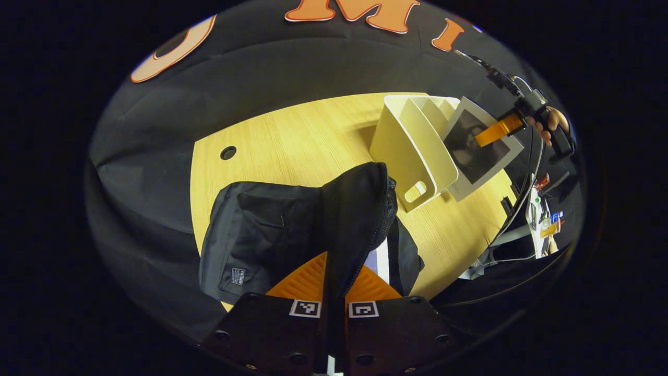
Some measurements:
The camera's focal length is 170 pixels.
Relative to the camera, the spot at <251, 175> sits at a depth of 39.1 centimetres.
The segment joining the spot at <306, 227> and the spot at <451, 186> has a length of 34.9 centimetres.
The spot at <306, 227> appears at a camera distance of 31.1 centimetres.
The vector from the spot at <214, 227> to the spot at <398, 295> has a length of 31.8 centimetres.
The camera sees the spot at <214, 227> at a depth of 25.3 centimetres.
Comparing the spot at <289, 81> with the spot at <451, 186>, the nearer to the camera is the spot at <451, 186>.
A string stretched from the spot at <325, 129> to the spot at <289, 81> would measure 21.3 centimetres.
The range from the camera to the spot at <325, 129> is 47.7 centimetres.
